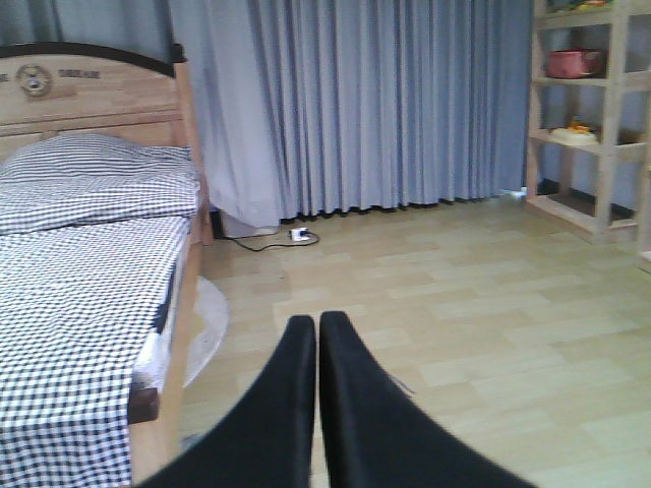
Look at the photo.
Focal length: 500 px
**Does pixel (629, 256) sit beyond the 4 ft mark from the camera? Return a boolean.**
True

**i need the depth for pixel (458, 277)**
Pixel (458, 277) sits about 7.8 ft away.

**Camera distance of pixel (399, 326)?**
That's 6.6 ft.

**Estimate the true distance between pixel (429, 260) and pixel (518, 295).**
It comes to 1.7 ft.

